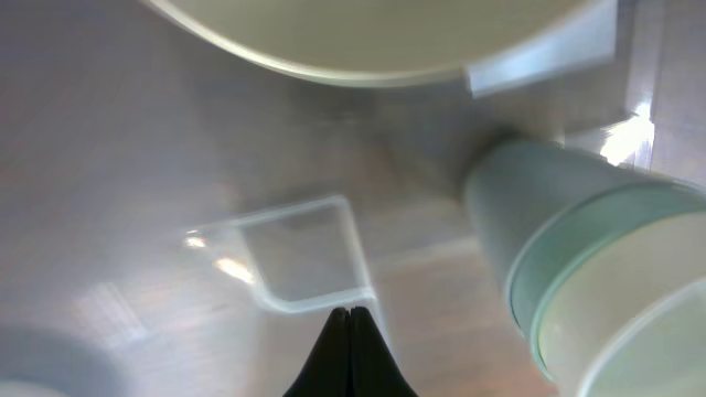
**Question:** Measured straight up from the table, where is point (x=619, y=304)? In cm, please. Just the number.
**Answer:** 12.4

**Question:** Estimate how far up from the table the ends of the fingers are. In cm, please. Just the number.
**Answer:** 11.8

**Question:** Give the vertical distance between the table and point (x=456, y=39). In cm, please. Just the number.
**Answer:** 5.8

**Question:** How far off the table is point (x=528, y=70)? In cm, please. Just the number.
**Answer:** 0.0

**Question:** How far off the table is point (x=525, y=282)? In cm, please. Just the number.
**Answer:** 9.8

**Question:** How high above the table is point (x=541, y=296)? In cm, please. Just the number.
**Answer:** 10.8

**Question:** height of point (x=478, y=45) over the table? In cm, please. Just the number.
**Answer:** 6.3

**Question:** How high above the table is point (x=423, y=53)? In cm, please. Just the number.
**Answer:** 6.0

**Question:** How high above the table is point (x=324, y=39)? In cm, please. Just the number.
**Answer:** 5.1

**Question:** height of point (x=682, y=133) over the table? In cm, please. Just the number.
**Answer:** 0.0

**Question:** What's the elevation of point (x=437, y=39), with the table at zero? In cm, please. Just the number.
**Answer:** 5.6

